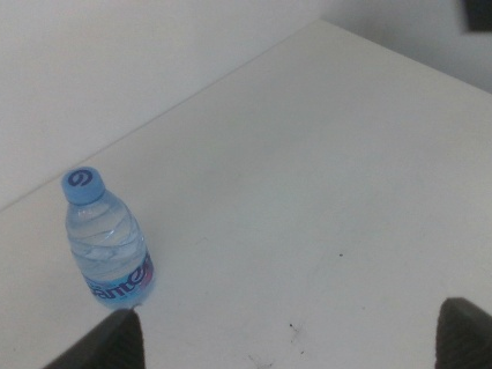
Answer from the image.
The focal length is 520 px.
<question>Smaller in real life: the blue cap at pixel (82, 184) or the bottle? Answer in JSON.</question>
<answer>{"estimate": "blue cap"}</answer>
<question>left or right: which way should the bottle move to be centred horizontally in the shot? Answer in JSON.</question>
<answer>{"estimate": "right"}</answer>
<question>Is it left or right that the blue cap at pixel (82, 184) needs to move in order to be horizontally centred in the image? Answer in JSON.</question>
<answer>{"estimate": "right"}</answer>
